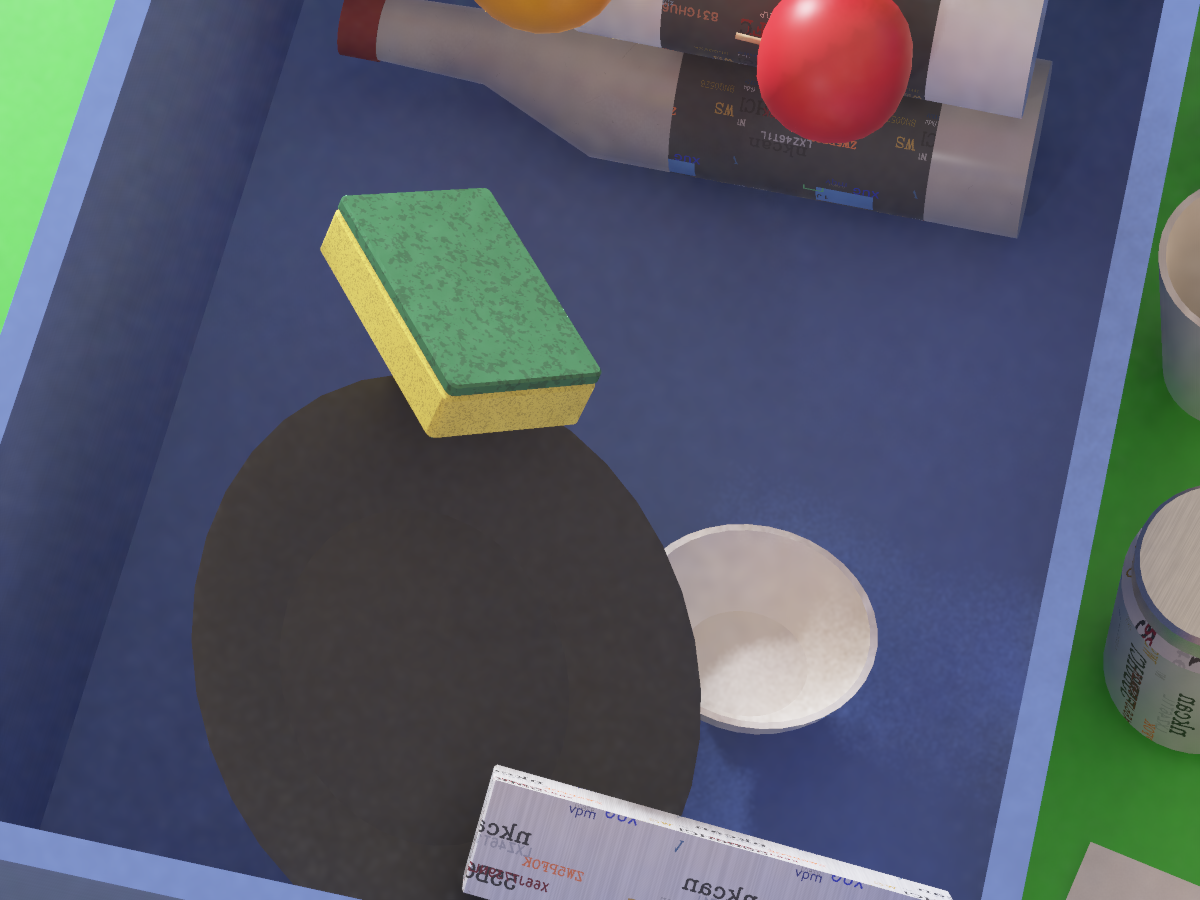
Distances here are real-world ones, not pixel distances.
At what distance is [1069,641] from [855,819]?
22.8 cm

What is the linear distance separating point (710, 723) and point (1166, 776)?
0.633 feet

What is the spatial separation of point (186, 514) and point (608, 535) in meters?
0.21

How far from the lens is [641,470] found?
163.1 centimetres

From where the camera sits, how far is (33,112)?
1720 mm

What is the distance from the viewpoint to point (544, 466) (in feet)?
4.92

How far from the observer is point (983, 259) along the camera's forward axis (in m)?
1.67

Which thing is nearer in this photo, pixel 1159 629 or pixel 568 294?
pixel 1159 629

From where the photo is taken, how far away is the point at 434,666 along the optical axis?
146.5cm

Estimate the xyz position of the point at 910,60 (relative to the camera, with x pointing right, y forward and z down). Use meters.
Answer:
(0.121, 1.530, -0.152)

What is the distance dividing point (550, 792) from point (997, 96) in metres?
0.36

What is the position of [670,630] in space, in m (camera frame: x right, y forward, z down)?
(0.027, 1.510, 0.070)

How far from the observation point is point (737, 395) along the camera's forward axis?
164.5 cm

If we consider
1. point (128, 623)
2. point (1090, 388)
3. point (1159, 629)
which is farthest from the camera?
point (128, 623)

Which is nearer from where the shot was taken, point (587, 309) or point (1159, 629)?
point (1159, 629)

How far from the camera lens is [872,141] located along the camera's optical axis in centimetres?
162.4

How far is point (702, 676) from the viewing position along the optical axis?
1549mm
